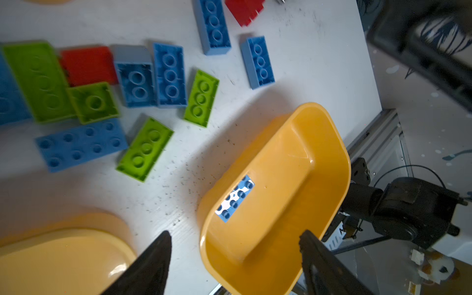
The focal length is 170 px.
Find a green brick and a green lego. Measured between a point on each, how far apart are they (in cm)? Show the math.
Green brick: at (138, 161), depth ≈ 18.7 cm
Green lego: at (205, 83), depth ≈ 21.9 cm
Difference across the image ≈ 11.6 cm
Depth difference = 21.9 - 18.7 = 3.2 cm
Straight-line distance = √(difference across the image² + depth difference²) = √(11.6² + 3.2²) = 12.0 cm
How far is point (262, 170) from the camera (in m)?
0.271
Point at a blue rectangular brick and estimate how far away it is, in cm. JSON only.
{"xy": [69, 148], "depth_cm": 15.3}
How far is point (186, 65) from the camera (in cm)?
21.6
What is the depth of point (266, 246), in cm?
26.8
